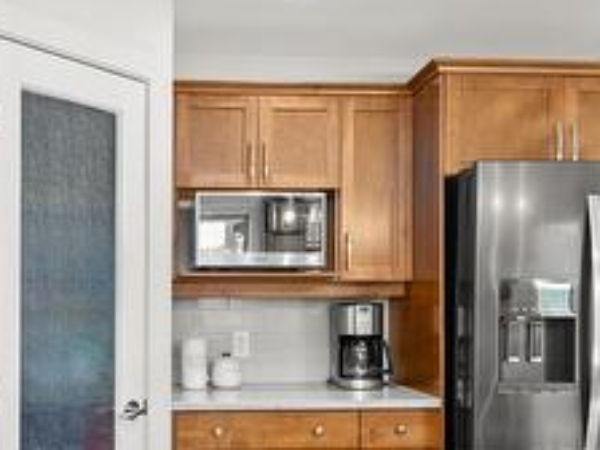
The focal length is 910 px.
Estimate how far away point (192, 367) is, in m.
4.05
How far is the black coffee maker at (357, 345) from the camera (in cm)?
409.0
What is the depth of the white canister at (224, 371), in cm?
405.1
